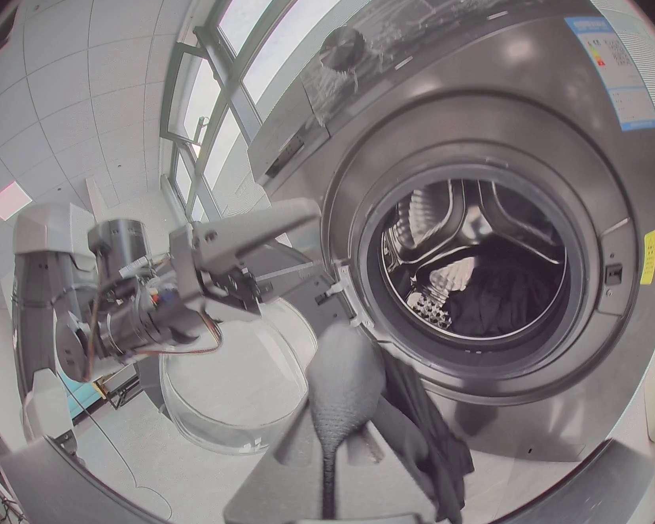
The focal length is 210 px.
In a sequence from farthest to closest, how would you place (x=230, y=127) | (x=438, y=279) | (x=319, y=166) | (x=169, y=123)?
(x=169, y=123) → (x=230, y=127) → (x=438, y=279) → (x=319, y=166)

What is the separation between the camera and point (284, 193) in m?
0.375

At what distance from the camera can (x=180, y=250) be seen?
0.111 meters

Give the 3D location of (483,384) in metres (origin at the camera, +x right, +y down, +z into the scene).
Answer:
(0.262, 0.198, 0.253)

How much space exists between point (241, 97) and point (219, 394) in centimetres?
188.1

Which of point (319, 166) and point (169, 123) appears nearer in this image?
point (319, 166)

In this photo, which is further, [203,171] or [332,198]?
[203,171]

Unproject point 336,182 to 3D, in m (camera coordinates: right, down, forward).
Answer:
(0.013, -0.117, 0.292)

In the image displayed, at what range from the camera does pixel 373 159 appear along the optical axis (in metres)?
0.244

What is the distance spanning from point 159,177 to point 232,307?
169.93 inches

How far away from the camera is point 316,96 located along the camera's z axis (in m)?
0.232

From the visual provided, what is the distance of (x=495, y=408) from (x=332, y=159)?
490 mm

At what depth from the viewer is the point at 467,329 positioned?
1.138 feet

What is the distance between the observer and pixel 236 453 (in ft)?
0.788

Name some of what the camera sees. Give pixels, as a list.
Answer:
- cloth (425, 434)

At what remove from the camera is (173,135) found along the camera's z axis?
2029 millimetres

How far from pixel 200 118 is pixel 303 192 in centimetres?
227.1

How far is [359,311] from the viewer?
388 mm
